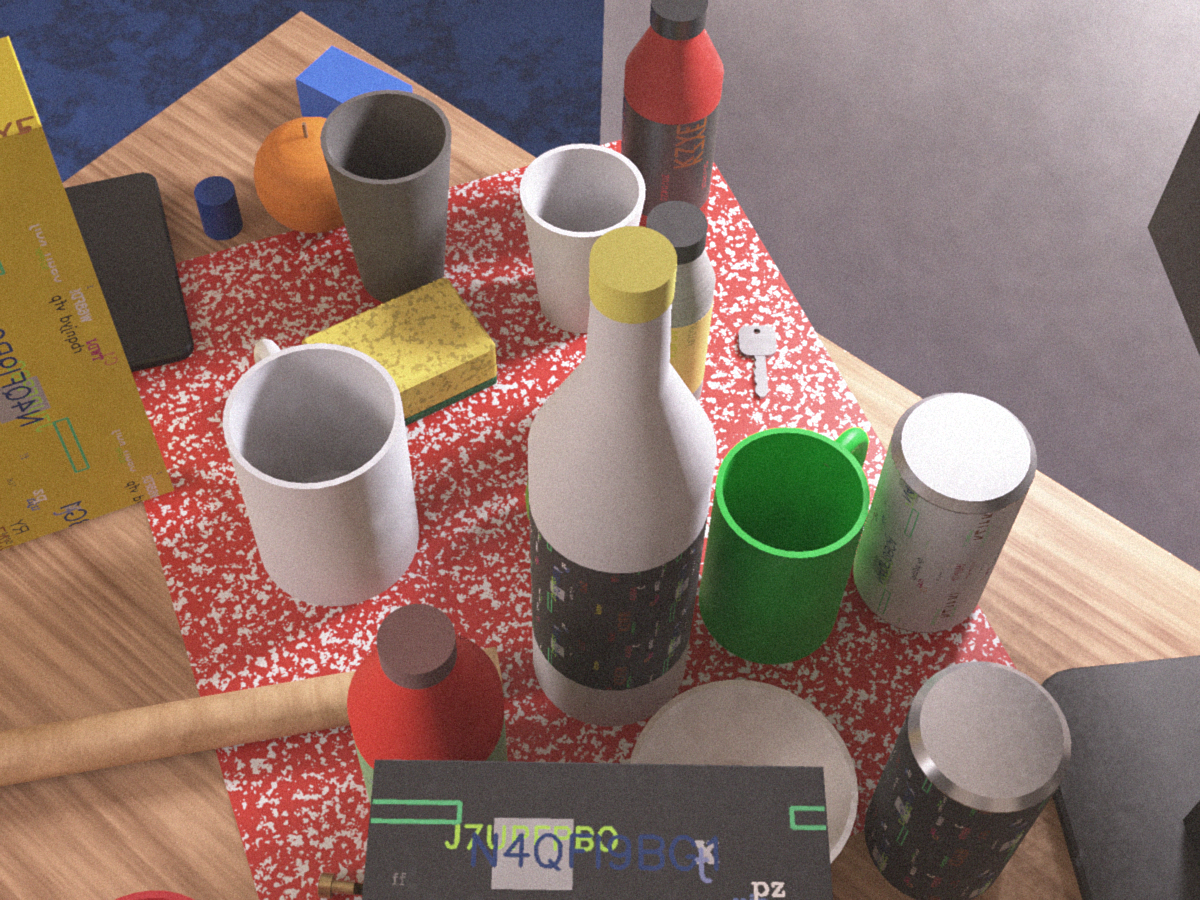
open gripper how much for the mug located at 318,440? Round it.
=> Close to 8 centimeters.
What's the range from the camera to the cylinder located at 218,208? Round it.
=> Roughly 93 centimeters from the viewpoint.
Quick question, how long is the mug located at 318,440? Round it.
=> It measures roughly 13 centimeters.
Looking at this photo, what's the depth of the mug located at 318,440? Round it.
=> It's about 83 centimeters away.
